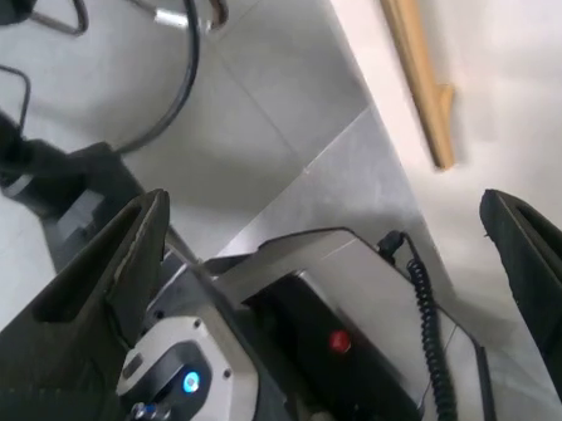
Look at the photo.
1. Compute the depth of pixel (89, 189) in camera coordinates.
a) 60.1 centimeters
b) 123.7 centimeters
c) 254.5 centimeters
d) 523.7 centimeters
a)
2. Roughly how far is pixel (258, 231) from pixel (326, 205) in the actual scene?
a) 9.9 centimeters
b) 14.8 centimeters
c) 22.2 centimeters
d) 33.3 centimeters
c)
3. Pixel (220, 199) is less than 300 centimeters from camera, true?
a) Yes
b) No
a)
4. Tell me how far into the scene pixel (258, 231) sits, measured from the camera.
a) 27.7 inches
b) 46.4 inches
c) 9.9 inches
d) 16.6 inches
b)
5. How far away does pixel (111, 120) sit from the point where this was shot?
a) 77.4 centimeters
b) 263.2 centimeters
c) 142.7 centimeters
a)
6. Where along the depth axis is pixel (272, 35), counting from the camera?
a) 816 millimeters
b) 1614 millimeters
a)
